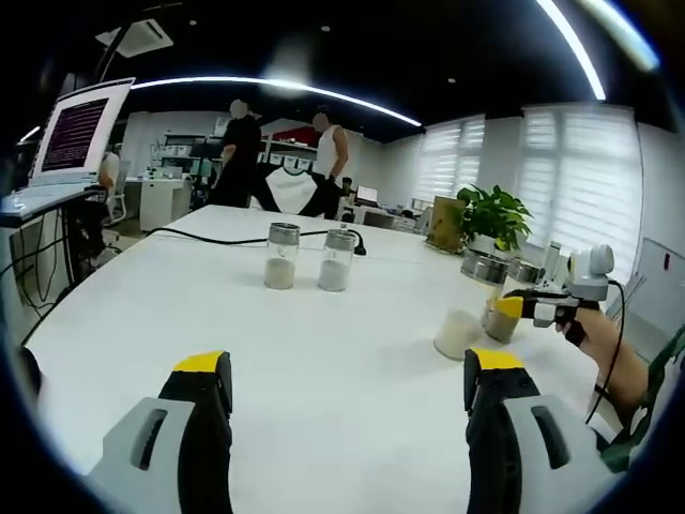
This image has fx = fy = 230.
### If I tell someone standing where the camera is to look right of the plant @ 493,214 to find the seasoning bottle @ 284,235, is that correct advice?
No.

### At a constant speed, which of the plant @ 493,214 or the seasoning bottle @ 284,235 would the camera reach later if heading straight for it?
The plant.

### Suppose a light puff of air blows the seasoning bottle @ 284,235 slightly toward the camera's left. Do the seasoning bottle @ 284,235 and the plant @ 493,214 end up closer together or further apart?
Further apart.

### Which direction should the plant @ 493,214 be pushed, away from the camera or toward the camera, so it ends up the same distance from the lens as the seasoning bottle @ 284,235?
Toward the camera.

